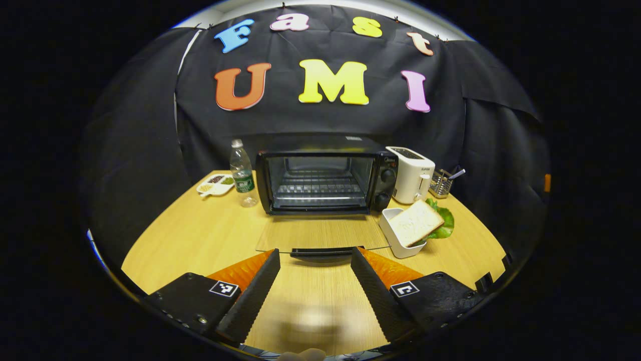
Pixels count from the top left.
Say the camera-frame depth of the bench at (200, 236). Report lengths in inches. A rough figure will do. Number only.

12

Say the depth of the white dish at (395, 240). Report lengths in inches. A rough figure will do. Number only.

11

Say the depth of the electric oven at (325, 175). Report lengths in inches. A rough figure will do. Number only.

21

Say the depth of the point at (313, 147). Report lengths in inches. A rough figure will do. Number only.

14

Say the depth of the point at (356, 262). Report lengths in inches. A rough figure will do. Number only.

5

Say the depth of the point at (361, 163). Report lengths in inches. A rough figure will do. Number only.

17

